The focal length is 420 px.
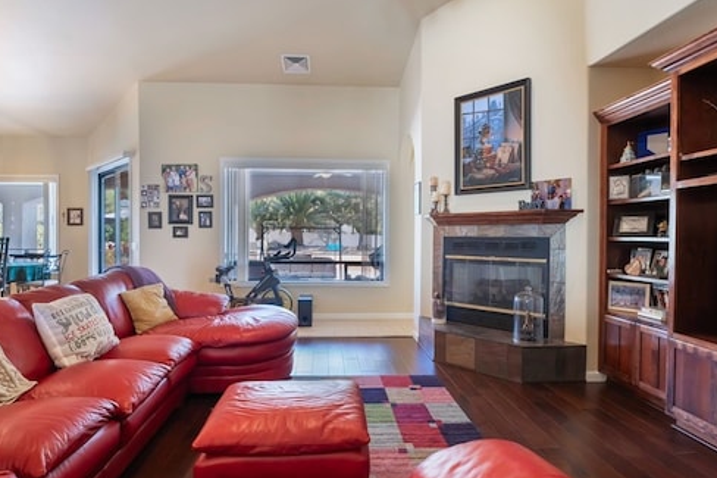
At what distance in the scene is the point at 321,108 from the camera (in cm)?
595

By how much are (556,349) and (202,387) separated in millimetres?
2868

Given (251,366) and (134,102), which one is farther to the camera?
(134,102)

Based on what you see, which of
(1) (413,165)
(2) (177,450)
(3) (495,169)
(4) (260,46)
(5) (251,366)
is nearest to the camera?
(2) (177,450)

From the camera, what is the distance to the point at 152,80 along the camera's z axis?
18.3ft

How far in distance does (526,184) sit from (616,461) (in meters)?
2.28

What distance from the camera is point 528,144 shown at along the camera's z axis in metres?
3.85

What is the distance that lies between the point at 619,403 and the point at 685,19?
2.63 m

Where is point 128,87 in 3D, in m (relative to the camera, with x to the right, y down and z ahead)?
(-3.18, -2.09, 5.76)

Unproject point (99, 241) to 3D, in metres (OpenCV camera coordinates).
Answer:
(-4.35, 0.05, 6.96)

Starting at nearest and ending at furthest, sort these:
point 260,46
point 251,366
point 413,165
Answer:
point 251,366
point 260,46
point 413,165

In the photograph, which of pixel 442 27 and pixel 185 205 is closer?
pixel 442 27

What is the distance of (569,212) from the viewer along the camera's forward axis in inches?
143

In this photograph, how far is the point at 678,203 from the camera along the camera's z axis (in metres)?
2.80

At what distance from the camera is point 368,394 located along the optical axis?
10.7 ft

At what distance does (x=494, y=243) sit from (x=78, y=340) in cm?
345

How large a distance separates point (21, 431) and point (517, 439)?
2.51 metres

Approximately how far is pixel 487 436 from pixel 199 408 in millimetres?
1962

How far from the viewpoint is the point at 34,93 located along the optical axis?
5.68 meters

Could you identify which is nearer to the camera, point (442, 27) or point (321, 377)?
point (321, 377)

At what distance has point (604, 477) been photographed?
2239 millimetres

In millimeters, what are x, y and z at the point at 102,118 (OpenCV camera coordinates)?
(-4155, -1946, 6724)

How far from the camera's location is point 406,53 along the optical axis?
17.6 ft
